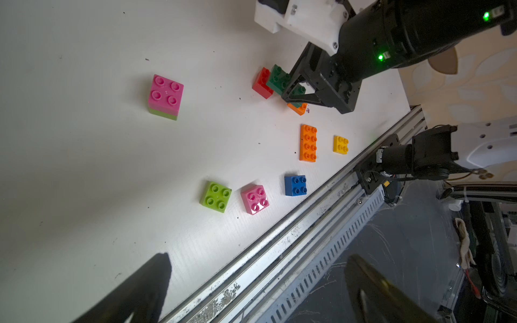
need width of the pink brick at (255, 201)
Answer: 35mm
Let me know the depth of the pink brick at (255, 201).
Answer: 268mm
